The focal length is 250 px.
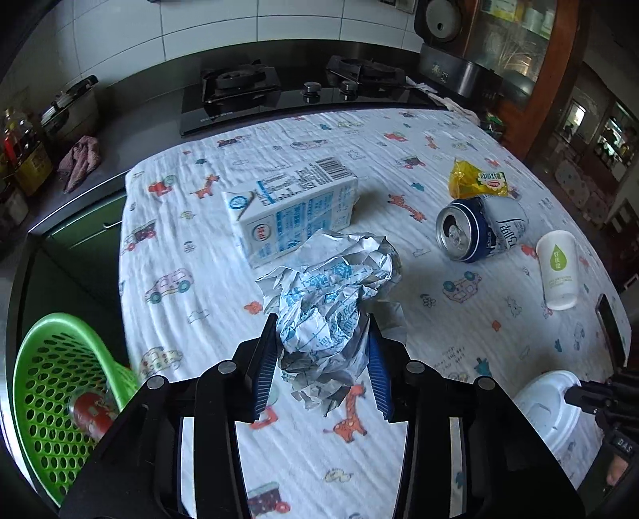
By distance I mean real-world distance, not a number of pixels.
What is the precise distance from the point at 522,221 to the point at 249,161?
1.131ft

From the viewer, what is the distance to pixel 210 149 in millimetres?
320

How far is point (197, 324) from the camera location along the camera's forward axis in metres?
0.179

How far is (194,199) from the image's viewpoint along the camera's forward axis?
0.258 metres

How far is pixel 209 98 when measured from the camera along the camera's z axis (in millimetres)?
460

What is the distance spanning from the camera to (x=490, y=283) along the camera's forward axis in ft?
0.725

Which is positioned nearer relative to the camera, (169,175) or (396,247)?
(396,247)

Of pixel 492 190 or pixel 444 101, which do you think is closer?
pixel 492 190

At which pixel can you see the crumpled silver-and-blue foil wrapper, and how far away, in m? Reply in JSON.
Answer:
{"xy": [331, 295], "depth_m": 0.102}

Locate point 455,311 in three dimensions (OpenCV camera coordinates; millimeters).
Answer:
(123, 50, 201)

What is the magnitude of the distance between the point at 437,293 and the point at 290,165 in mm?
232

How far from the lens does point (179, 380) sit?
5.92 inches

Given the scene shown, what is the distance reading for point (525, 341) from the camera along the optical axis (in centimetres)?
18.3

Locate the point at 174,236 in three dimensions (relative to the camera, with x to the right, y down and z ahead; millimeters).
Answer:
(-155, -23, 225)

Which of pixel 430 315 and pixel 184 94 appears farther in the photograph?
pixel 184 94

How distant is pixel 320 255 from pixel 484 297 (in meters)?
0.194

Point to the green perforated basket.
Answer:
(44, 383)

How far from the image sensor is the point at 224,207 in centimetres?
25.3

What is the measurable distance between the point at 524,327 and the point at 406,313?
15.0 cm
